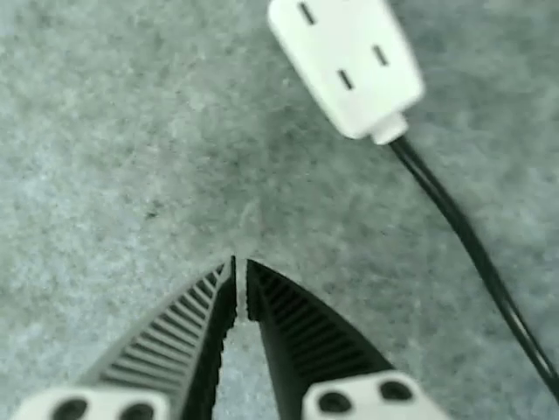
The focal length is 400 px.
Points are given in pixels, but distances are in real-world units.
Euclidean distance pixel (190, 225) to pixel (235, 265): 23 mm
sensor-to-pixel (413, 90) distance: 108 mm
spatial distance pixel (413, 90) to pixel (362, 69): 15 mm
depth to pixel (86, 68): 131 mm
pixel (464, 273) camera range: 131 mm
